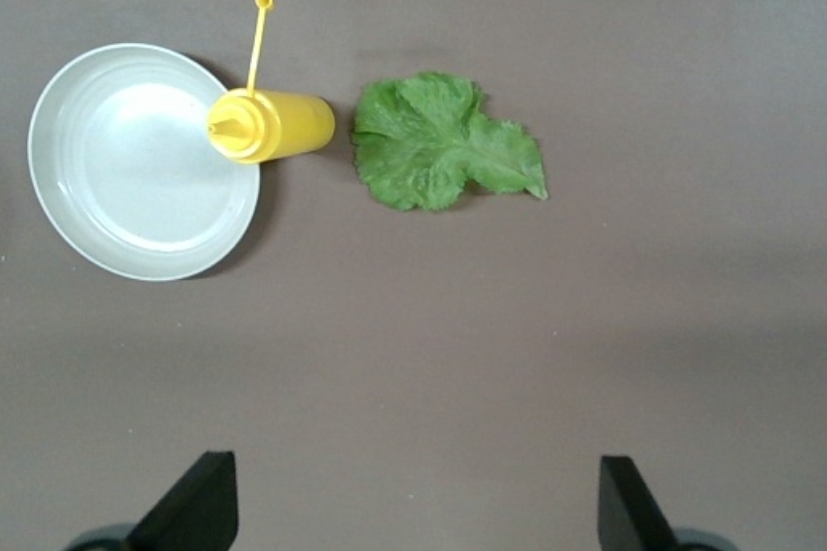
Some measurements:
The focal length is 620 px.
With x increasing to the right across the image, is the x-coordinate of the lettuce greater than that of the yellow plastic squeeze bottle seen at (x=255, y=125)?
Yes.

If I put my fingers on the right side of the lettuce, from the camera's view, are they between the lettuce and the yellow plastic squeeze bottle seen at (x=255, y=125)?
No.

